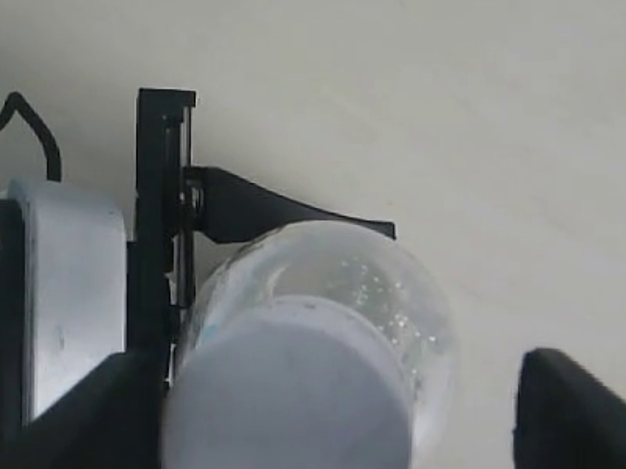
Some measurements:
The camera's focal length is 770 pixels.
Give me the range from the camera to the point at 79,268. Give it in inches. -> around 6.8 inches
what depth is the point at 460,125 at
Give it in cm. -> around 35.2 centimetres
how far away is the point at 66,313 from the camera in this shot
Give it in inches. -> around 6.7 inches
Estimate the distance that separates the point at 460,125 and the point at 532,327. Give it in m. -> around 0.096 metres
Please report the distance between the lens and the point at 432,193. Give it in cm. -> around 34.8 centimetres
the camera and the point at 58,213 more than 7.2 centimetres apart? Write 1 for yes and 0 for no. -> 1
